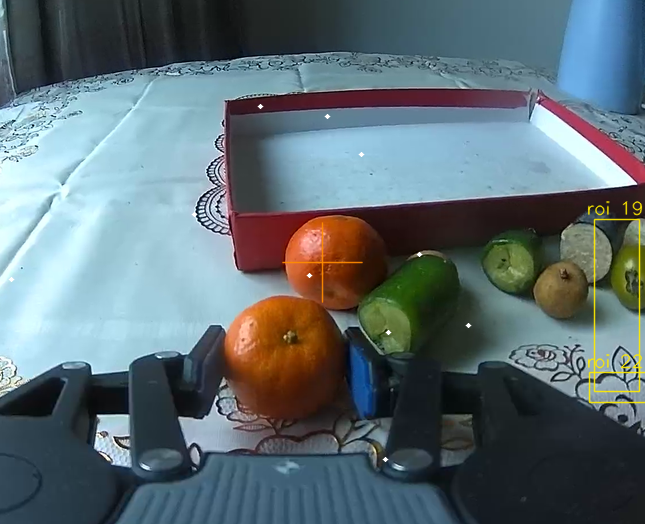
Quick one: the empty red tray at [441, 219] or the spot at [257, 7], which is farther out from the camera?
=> spot at [257, 7]
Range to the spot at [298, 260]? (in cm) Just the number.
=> 17.8
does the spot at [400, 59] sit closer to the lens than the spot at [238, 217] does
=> No.
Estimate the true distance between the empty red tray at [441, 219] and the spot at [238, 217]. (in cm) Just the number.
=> 10.2
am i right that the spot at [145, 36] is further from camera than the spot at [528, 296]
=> Yes.
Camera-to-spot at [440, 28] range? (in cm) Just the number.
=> 109.5
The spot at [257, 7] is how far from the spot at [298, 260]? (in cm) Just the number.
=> 129.7
